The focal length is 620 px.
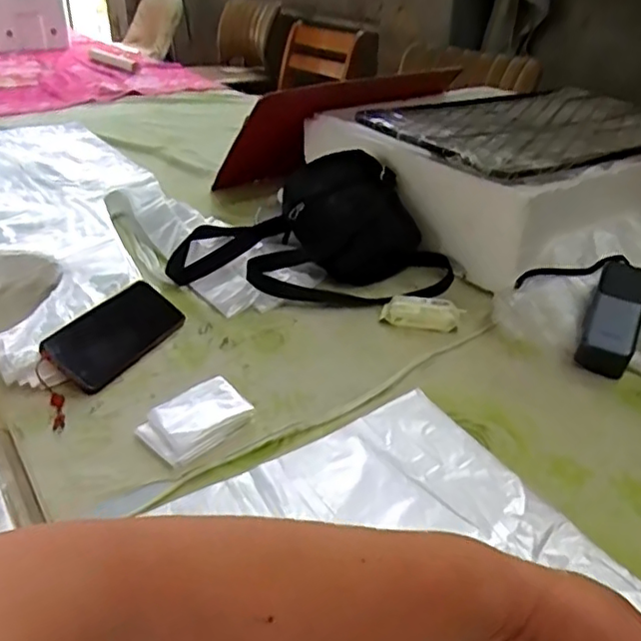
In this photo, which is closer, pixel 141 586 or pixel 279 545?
pixel 141 586

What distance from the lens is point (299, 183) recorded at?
2.976 feet

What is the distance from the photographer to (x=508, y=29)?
2124 millimetres

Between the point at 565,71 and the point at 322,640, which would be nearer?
the point at 322,640

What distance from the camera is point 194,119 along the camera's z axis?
1.49m

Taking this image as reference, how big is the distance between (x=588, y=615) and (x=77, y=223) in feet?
2.72

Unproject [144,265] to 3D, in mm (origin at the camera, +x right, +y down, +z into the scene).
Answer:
(-254, -80, 888)

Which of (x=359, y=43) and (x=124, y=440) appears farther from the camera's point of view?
(x=359, y=43)

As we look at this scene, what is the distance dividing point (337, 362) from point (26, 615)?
0.49 meters

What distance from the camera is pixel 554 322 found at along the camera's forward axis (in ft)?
2.39

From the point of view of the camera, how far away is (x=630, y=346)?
2.149ft

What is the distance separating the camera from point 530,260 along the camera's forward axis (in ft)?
2.53

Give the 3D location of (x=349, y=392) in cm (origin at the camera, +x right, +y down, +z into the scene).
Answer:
(3.1, 7.6, 64.5)

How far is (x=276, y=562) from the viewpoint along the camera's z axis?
10.87 inches

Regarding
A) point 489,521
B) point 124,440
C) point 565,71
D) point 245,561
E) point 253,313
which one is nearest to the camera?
point 245,561

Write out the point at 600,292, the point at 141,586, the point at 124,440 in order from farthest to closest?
the point at 600,292 > the point at 124,440 > the point at 141,586

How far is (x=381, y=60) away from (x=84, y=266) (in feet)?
7.22

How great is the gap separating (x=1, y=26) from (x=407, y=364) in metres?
2.32

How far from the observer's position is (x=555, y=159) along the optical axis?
78.8 cm

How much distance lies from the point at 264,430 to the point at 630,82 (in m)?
2.00

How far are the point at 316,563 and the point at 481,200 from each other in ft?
1.94

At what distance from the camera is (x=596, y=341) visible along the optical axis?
657 mm

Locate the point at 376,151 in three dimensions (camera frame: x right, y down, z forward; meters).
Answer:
(0.082, -0.245, 0.891)
